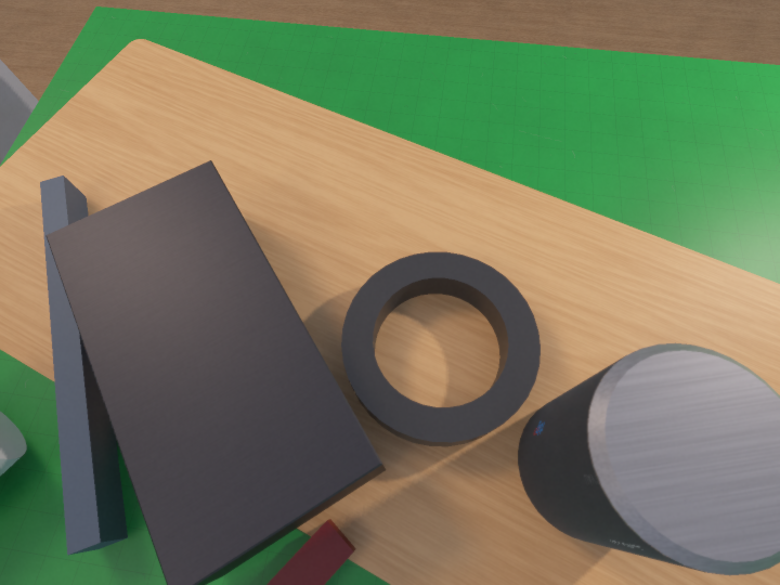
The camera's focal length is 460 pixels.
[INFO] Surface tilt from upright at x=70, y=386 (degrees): 90 deg
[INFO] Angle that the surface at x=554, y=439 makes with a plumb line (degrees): 0 deg
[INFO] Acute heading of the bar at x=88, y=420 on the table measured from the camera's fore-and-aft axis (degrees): 18 deg
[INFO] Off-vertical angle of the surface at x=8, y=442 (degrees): 0 deg
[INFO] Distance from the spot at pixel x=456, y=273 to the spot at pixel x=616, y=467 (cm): 14.6 cm
